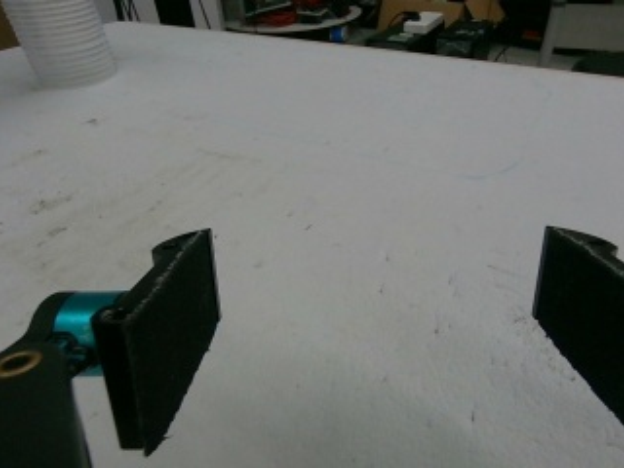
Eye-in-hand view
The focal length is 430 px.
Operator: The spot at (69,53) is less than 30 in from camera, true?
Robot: Yes.
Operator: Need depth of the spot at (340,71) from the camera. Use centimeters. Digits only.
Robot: 38
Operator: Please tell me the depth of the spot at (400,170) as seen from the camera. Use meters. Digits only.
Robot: 0.24
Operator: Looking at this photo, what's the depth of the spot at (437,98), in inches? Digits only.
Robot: 12
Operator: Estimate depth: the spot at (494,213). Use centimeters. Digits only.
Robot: 20
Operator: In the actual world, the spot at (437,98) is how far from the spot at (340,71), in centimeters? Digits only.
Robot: 10
